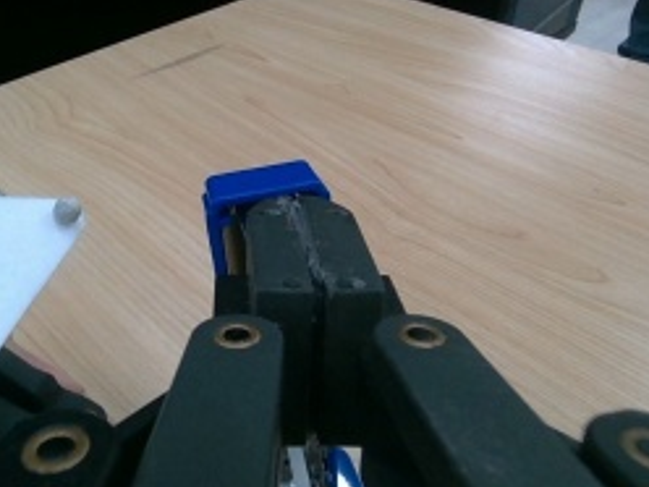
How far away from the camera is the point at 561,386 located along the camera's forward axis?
0.788 ft

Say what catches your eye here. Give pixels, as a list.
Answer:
- raised cover (265, 184)

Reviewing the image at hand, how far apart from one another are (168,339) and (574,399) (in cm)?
16.6

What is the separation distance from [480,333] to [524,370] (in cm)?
2.3

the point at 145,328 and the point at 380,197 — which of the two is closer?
the point at 145,328

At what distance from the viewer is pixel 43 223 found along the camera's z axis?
0.107 m

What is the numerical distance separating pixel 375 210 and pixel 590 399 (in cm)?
13.5

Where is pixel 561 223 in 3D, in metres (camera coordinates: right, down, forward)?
(0.122, -0.011, 0.314)

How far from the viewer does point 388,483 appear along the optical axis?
0.237 feet

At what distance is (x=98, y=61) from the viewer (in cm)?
45.6

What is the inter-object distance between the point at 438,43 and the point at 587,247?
0.831 feet

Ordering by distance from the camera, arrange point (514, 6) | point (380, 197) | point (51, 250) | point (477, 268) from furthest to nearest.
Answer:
point (514, 6)
point (380, 197)
point (477, 268)
point (51, 250)

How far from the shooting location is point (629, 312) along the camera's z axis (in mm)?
270

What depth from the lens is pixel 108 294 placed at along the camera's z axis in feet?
0.873

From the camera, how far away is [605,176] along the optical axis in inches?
13.65

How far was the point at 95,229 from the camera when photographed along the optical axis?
0.984ft

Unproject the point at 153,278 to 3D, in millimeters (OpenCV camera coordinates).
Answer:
(-85, 18, 274)
